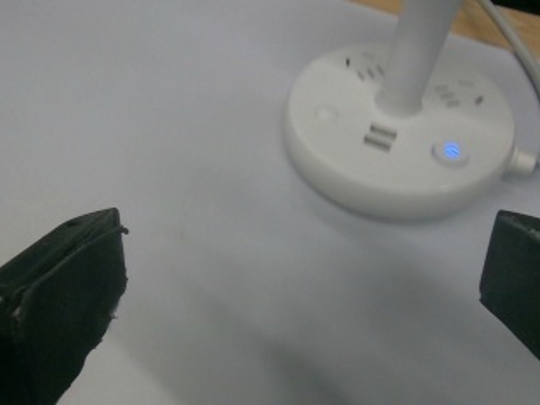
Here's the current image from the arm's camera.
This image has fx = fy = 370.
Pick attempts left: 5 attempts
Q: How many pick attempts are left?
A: There are 5 pick attempts left.
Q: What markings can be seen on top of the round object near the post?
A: It has groups of dark slots like those of power outlets.
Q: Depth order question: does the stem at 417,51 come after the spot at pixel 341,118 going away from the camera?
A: no
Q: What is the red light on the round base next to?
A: The light is blue, not red.
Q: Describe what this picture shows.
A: A round white base with outlets, USB ports, a glowing button and an upright post sits on a pale surface, with dark gripper fingers at the left and right edges.
